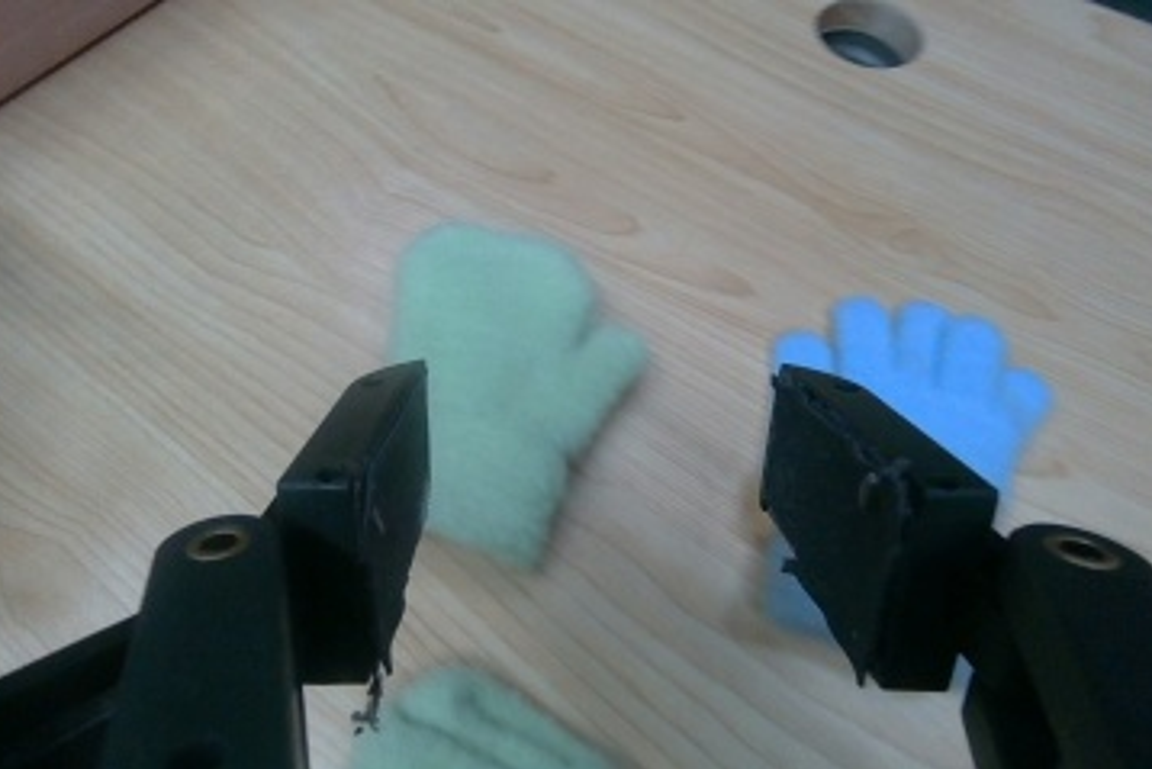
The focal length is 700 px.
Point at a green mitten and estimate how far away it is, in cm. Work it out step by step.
Location: (532, 368)
Edges: (392, 334), (591, 440)
Size in pixels = √((591 - 392)² + (440 - 334)²) = 225 px
Actual size ≈ 7.4 cm
Distance from the camera = focal length · actual size / size in pixels = 700 · 7.4 / 225 = 23.0 cm
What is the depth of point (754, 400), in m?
0.240
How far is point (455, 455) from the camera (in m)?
0.211
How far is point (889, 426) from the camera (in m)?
0.080
